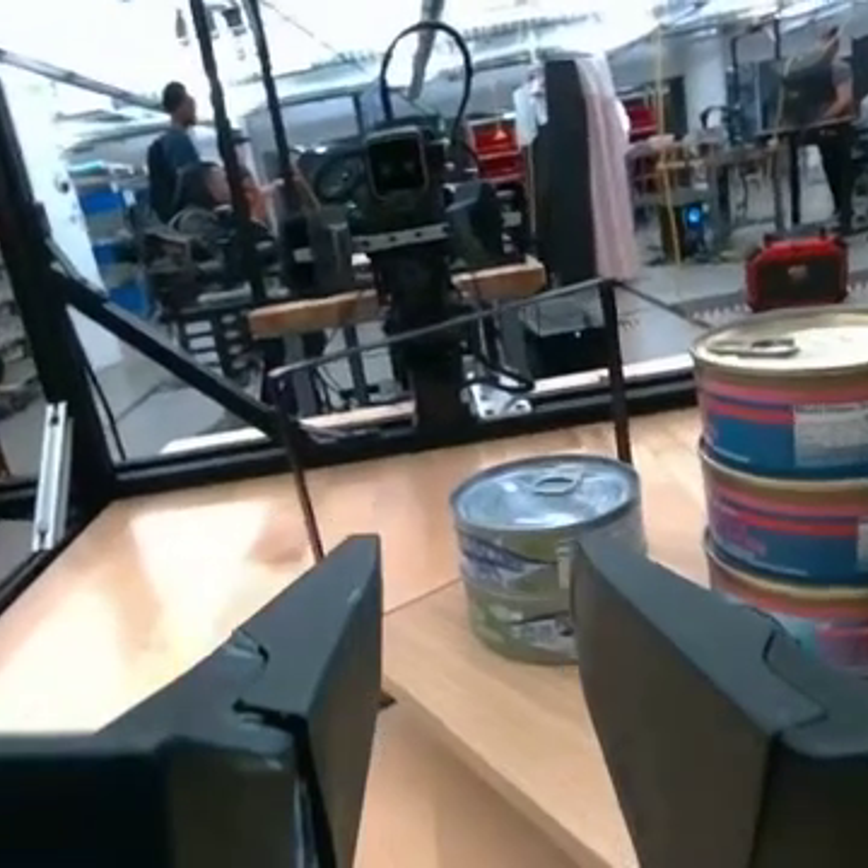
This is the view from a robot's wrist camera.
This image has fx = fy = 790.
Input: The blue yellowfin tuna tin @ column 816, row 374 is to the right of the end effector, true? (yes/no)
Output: Yes
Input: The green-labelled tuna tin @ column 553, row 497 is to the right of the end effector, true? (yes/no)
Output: Yes
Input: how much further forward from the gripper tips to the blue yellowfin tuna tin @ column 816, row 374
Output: Estimated 14.7 centimeters.
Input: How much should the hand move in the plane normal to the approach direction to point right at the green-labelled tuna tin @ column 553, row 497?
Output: Go 5.4 centimeters right and 9.1 centimeters down.
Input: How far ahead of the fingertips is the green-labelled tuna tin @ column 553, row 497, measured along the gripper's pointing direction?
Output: Roughly 21.2 centimeters ahead of the tips.
